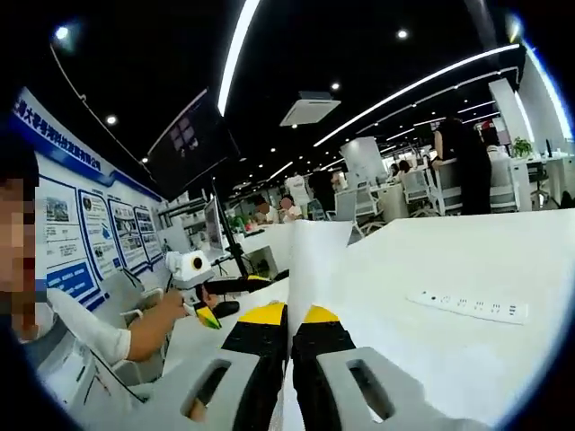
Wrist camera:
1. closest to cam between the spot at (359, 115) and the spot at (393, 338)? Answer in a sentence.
When the spot at (359, 115) and the spot at (393, 338) are compared by distance to the camera, the closer is the spot at (393, 338).
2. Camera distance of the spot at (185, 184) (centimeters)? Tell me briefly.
The spot at (185, 184) is at a depth of 86.2 cm.
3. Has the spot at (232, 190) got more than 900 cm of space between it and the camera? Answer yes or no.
No.
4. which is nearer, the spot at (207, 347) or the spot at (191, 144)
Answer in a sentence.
In the comparison between the spot at (207, 347) and the spot at (191, 144), the closer to the camera is the spot at (207, 347).
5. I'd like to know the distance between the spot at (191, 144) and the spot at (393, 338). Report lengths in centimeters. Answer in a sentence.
A string stretched from the spot at (191, 144) to the spot at (393, 338) would measure 97.7 cm.
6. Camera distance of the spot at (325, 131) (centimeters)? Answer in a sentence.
The camera is separated from the spot at (325, 131) by 485.0 cm.
